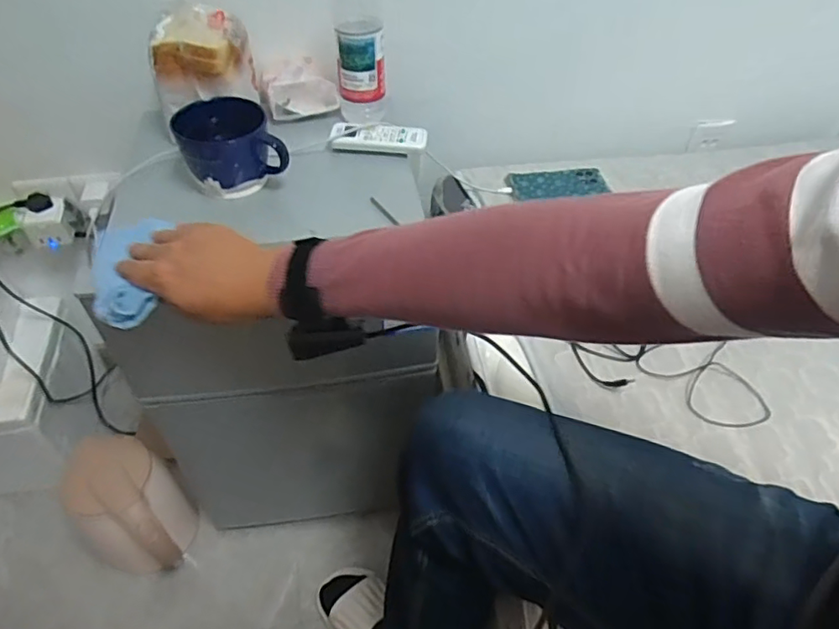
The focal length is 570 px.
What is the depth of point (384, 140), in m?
0.73
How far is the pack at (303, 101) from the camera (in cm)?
78.0
